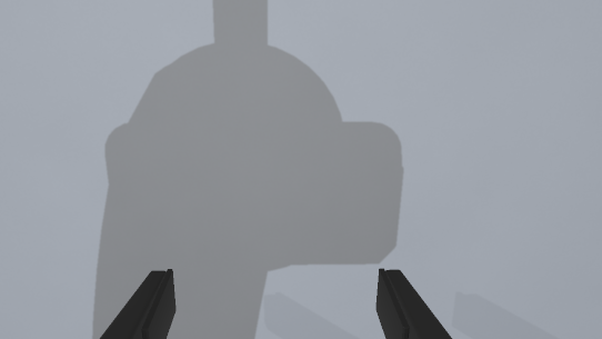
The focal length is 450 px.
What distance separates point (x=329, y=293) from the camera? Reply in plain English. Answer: Somewhere near 160 mm.
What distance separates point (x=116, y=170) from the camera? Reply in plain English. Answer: Somewhere near 140 mm.
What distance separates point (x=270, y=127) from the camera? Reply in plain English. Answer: Somewhere near 138 mm.
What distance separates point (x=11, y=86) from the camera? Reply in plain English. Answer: Somewhere near 129 mm.
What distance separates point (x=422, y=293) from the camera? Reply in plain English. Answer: Somewhere near 162 mm.
